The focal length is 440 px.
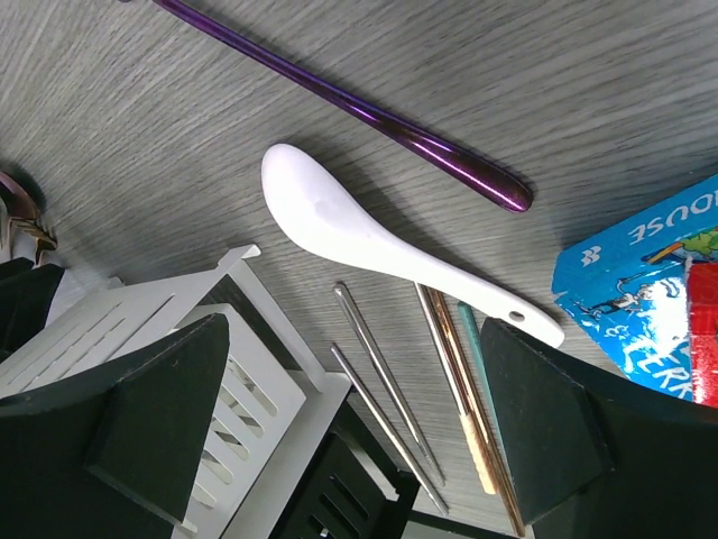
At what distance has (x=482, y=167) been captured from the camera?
0.460ft

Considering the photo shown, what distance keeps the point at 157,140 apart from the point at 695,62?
0.203 meters

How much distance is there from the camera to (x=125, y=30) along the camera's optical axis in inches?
6.76

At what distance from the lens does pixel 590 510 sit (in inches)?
3.12

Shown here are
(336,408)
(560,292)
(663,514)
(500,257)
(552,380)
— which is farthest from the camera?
(336,408)

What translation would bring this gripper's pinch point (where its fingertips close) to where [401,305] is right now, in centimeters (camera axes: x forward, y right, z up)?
(5.6, 2.2, 0.1)

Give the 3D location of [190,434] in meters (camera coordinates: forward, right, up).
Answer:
(0.116, -0.045, -0.044)

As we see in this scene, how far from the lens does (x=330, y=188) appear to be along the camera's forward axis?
160mm

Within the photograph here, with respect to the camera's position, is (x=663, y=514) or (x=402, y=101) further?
(x=402, y=101)

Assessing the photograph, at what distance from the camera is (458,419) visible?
0.245 m

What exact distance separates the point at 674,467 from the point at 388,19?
0.407 feet

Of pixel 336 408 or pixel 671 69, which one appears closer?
pixel 671 69

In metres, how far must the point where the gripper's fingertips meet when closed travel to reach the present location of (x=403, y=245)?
0.037

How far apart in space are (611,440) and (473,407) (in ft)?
0.525

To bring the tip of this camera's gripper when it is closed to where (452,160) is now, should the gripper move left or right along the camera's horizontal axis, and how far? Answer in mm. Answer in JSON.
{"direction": "right", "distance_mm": 33}

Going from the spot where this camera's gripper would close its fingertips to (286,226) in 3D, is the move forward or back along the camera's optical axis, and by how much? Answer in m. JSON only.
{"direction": "forward", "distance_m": 0.029}

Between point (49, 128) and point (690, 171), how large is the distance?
0.959ft

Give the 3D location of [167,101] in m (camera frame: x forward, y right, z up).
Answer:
(0.187, -0.083, 0.072)

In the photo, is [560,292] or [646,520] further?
[560,292]

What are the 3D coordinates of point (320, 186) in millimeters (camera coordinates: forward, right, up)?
(161, -15, 30)

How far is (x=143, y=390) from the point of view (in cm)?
9.1

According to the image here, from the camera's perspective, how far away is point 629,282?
120 millimetres

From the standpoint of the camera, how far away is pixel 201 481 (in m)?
0.198

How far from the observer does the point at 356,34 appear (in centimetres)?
13.3

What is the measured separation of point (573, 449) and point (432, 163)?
0.311ft

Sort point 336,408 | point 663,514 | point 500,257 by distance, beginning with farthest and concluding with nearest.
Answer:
point 336,408
point 500,257
point 663,514
